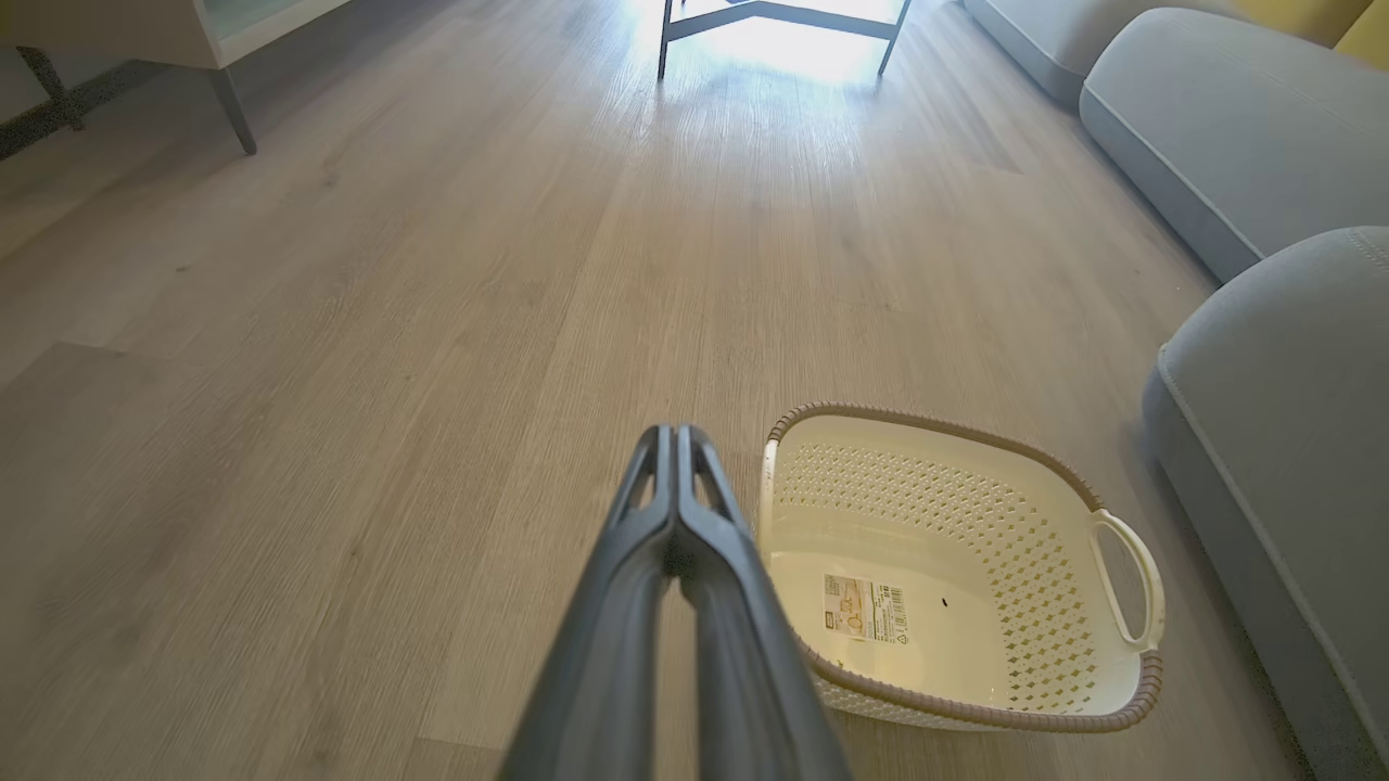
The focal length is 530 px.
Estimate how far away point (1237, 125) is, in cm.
95.7
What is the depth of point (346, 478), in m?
0.54
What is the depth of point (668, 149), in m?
1.07
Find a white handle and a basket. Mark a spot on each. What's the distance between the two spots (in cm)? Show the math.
White handle: pixel (1150, 638), depth ≈ 35.9 cm
Basket: pixel (928, 529), depth ≈ 54.6 cm
Offset in the image plane ≈ 8.3 cm
Depth offset = 54.6 - 35.9 = 18.7 cm
Straight-line distance = √(offset in the image plane² + depth offset²) = √(8.3² + 18.7²) = 20.5 cm
